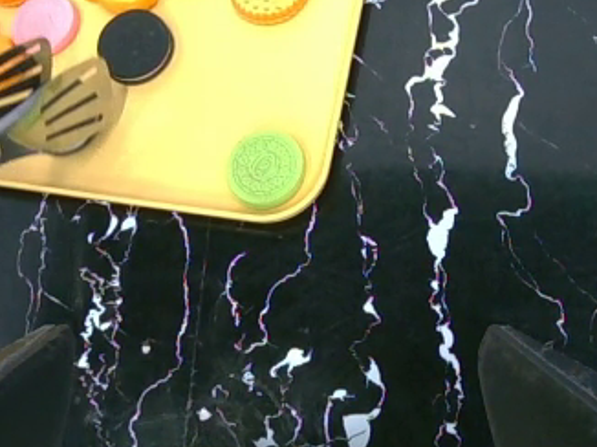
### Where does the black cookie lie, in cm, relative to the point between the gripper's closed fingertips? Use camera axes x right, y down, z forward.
(-8.7, -14.4, 28.3)

